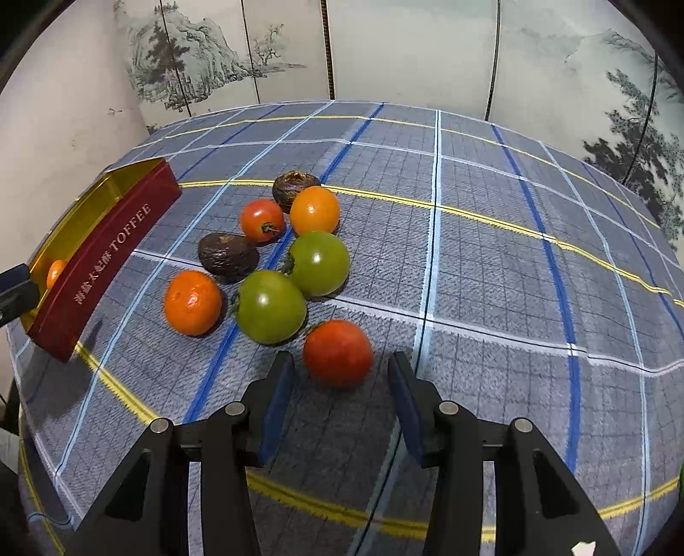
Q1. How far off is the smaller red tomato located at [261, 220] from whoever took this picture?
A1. 16.7 cm

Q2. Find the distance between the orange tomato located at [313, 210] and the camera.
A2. 16.2 cm

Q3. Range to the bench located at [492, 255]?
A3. 16.6 cm

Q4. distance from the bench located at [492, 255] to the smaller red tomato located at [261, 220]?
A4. 16.4 cm

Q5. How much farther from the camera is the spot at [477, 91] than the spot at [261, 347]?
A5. 37.8 cm

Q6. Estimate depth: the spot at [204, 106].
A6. 100.7 cm

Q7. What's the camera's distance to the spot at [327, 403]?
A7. 11.9 cm

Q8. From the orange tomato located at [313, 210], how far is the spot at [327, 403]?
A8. 11.5 cm

